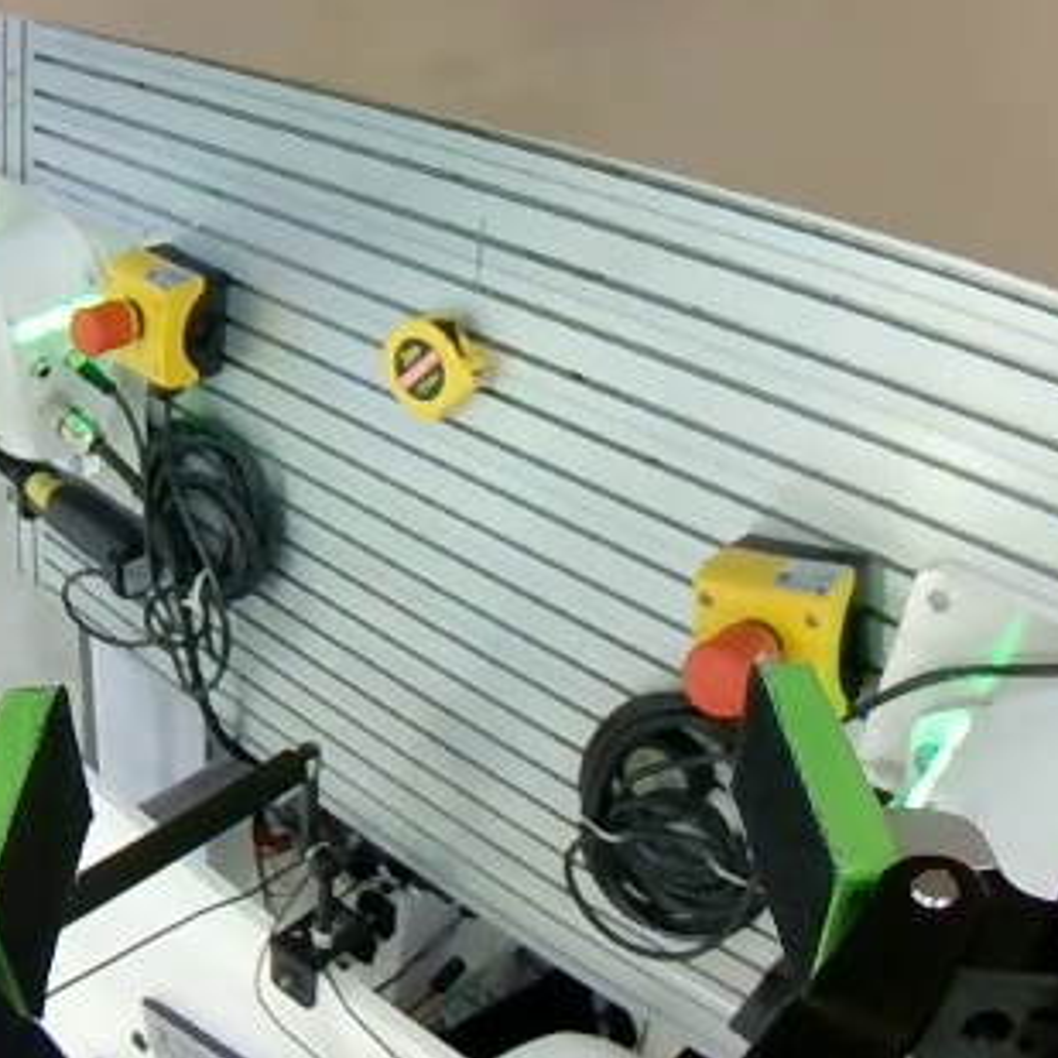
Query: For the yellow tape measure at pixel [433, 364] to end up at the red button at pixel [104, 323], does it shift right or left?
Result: left
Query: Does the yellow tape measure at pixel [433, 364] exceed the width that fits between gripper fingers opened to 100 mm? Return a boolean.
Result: False
